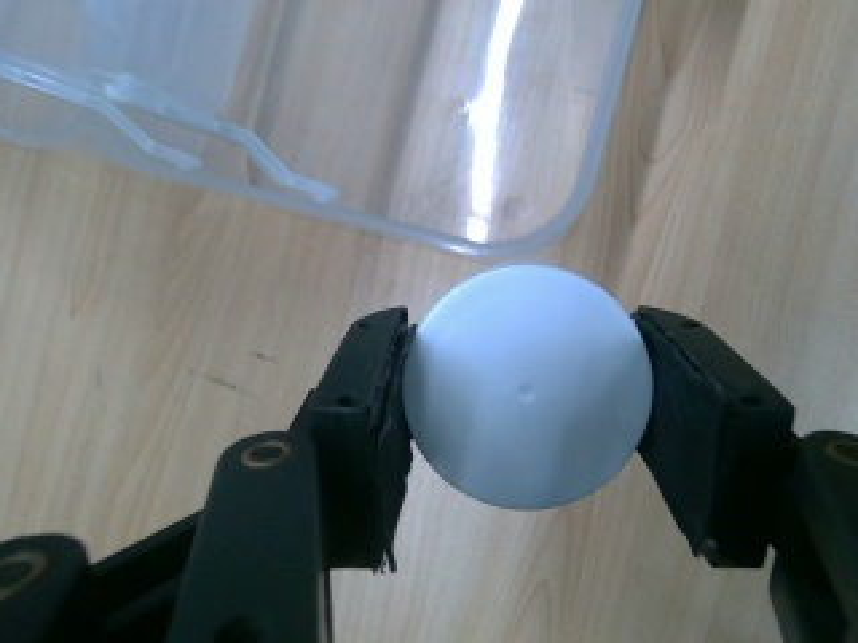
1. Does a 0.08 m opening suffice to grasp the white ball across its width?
Yes.
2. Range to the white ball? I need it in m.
0.087 m.
